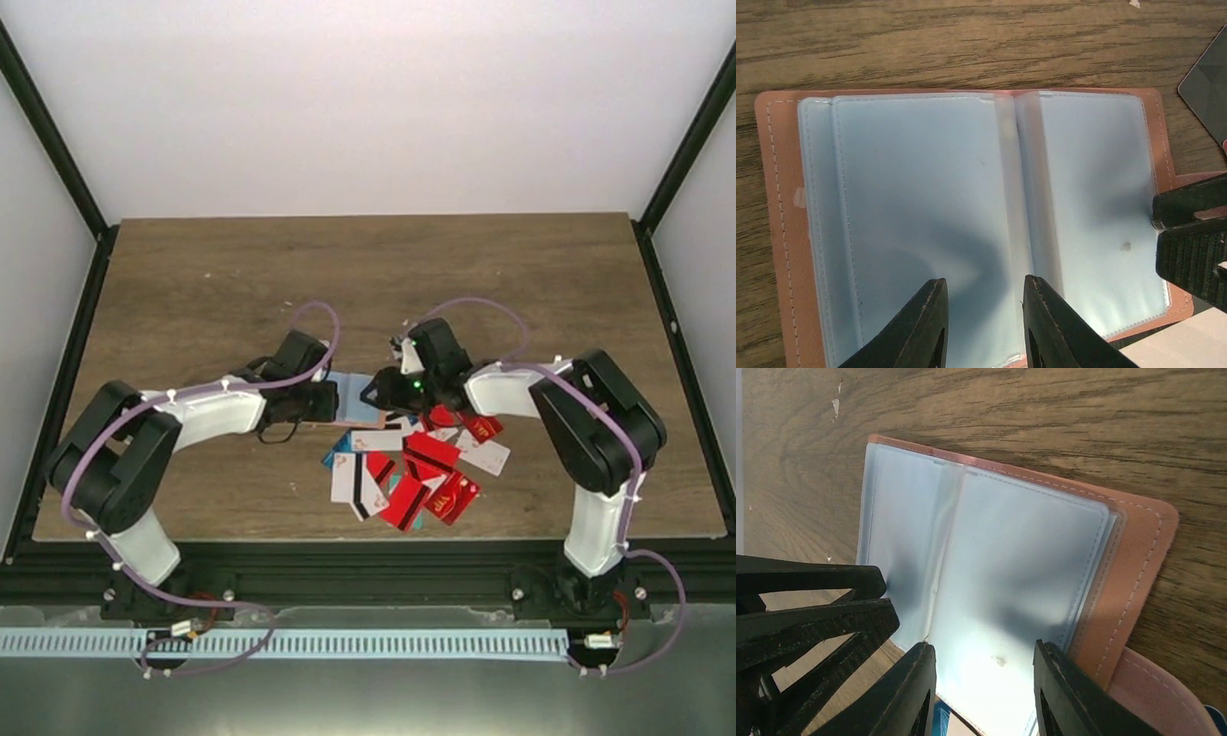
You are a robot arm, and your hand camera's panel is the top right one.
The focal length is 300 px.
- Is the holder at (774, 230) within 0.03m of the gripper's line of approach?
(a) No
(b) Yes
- a
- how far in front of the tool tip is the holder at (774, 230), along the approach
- 0.7cm.
